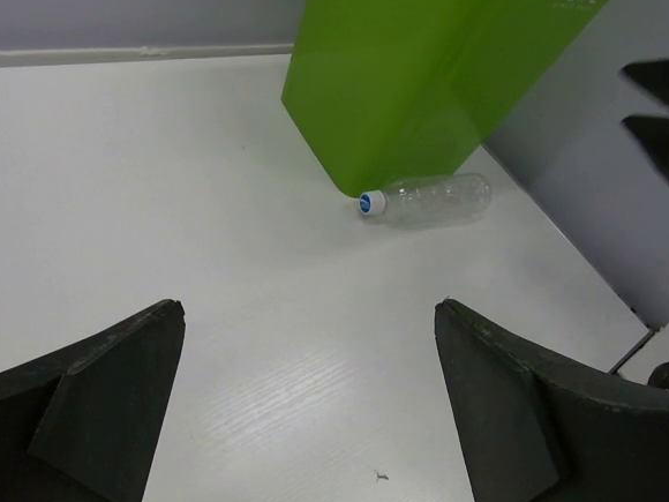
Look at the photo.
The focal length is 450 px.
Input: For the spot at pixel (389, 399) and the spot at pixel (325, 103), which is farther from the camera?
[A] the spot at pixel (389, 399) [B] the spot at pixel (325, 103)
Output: B
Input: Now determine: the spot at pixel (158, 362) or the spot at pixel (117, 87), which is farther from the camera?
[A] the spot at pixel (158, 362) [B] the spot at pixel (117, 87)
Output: B
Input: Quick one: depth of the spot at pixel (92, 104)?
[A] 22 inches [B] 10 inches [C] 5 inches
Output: A
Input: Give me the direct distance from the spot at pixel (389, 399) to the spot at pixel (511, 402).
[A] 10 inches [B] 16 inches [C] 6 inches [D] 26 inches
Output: B
